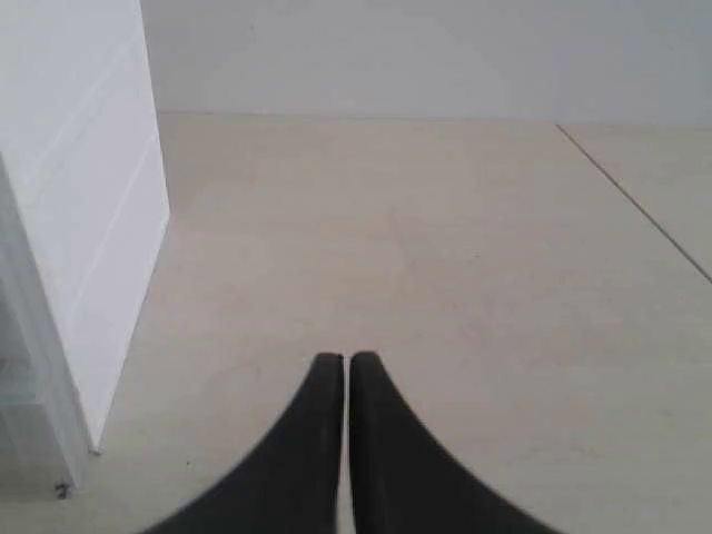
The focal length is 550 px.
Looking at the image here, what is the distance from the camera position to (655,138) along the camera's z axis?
67.5cm

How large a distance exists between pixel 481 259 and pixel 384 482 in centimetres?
37.6

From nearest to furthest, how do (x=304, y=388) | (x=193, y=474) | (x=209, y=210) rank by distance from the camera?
(x=304, y=388) < (x=193, y=474) < (x=209, y=210)

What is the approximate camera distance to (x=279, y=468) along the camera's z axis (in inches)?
2.88

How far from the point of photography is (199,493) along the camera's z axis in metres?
0.259

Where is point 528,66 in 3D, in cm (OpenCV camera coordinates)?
(20.4, -20.8, 64.6)

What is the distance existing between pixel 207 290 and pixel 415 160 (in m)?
0.283

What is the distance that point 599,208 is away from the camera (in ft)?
1.700

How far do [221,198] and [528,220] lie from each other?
0.272 meters

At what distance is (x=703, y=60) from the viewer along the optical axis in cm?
66.4

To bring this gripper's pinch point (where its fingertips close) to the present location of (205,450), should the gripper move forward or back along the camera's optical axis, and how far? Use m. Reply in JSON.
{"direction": "forward", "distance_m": 0.158}

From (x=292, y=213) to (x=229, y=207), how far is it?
5.3cm

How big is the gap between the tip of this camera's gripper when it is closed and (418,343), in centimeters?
23.7

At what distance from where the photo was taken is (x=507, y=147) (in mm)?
620

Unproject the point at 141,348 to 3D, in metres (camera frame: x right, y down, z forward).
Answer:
(-0.127, 0.063, 0.330)

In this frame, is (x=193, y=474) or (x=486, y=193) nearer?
(x=193, y=474)

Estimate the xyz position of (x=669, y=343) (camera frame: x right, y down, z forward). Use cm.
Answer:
(21.0, 6.6, 37.0)

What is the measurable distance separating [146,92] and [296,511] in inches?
14.78

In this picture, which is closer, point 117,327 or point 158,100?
point 117,327

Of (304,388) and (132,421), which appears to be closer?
(304,388)

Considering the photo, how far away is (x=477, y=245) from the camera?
45.1 cm

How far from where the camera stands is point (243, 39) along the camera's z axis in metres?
0.594

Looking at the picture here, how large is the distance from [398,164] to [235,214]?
7.39 inches

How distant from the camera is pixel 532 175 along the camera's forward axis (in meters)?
0.566

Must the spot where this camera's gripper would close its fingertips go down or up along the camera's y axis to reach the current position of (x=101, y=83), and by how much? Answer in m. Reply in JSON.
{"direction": "up", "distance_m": 0.113}

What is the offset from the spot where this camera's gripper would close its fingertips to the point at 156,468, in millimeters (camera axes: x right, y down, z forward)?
(-95, 77, 148)

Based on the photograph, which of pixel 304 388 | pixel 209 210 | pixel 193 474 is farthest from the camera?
pixel 209 210
